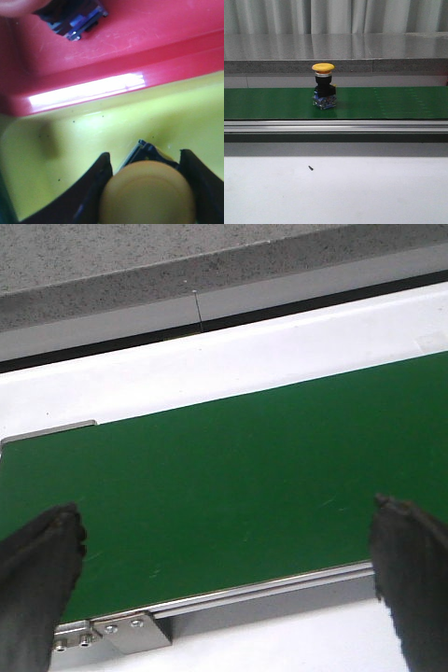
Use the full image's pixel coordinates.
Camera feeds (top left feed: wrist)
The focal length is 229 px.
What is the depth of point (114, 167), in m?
0.185
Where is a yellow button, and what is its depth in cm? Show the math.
Position in the image: (148, 193)
Edges: (103, 192), (191, 192)
Size in pixels = 191 - 103 = 88 px
Actual size: about 3.4 cm
Depth = focal length * actual size / size in pixels = 229 * 3.4 / 88 = 8.8 cm
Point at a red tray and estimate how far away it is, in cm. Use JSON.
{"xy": [183, 46], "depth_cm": 14.9}
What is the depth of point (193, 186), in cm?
8.9
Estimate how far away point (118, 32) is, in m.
0.165
